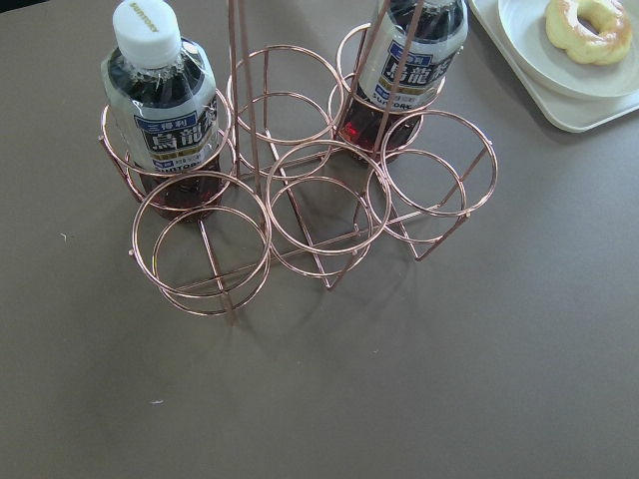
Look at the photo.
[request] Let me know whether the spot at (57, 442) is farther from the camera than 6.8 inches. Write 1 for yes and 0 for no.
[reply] 1
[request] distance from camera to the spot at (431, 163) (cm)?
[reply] About 46.9 centimetres
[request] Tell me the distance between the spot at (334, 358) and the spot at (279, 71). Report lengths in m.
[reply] About 0.297 metres
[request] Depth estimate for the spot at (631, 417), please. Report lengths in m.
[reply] About 0.403 metres
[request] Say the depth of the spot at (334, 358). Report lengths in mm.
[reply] About 391 millimetres
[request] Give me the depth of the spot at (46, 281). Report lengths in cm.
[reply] About 38.4 centimetres
